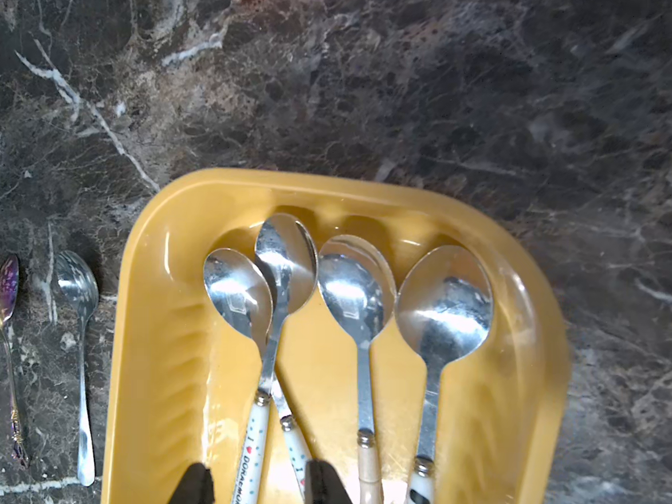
> What's the z-distance of point [635, 50] from the camera?
Roughly 174 mm
> Please determine how far apart point [28, 503] and point [421, 98] are.
Roughly 400 mm
> Measure point [637, 368] to point [230, 178], straight line.
Roughly 175 mm
> What's the z-distance of point [28, 503] from the camera?
Roughly 272 mm
> Can you tell if point [421, 98] is more than 100 mm away from the camera? Yes or no?
Yes
> How far off is point [6, 123] from whoever took this picture?
Roughly 254 mm
> Depth comparison between point [230, 178] and point [46, 430]: which is farther?
Point [46, 430]
> Checking: how far is point [46, 430] from point [635, 50]?
Roughly 403 mm
